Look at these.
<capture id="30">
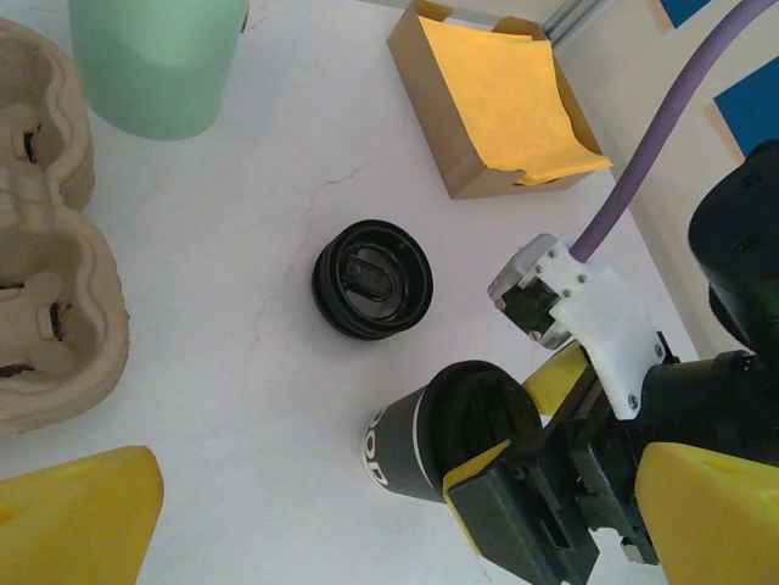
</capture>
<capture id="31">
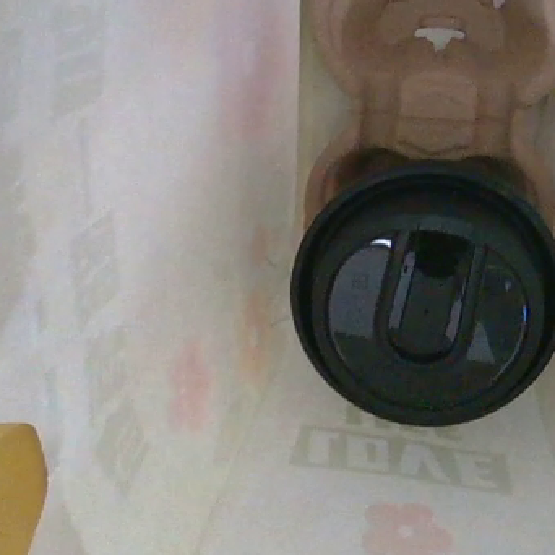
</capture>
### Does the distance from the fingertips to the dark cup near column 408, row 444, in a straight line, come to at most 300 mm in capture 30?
Yes.

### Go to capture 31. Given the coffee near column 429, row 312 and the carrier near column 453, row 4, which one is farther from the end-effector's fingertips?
The carrier.

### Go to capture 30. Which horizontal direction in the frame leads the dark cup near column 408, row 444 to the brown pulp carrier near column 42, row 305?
Left.

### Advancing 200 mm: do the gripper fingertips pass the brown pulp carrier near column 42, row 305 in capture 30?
Yes.

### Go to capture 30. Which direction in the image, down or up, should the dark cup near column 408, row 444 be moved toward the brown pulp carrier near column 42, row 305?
Up.

